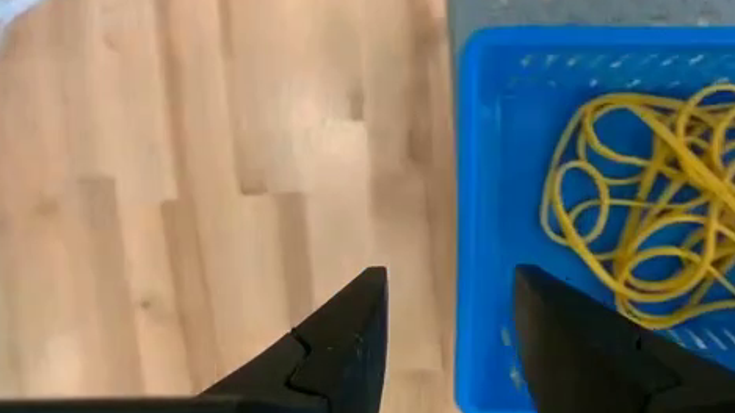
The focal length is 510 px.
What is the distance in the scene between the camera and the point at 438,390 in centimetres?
35.2

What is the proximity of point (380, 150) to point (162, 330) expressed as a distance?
201 millimetres

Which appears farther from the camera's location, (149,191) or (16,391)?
(16,391)

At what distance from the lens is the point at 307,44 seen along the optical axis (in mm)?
334

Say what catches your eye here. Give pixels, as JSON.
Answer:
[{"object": "blue tray", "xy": [486, 211]}]

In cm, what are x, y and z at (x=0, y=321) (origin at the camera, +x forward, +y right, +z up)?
(39.2, -26.4, -8.3)

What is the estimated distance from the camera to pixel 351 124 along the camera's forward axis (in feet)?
1.11

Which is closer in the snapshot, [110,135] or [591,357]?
[591,357]

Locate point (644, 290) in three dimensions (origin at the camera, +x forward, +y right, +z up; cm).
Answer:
(19.2, 10.9, -3.3)

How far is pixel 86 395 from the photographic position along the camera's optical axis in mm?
407

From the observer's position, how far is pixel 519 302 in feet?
0.32

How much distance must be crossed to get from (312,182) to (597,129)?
20.0cm

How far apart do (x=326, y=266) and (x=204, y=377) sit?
0.12 m

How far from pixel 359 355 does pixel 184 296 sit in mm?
320

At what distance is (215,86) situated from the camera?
1.137ft

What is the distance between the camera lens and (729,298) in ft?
0.62

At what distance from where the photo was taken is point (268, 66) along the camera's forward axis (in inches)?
13.38

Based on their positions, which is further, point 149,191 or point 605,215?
point 149,191
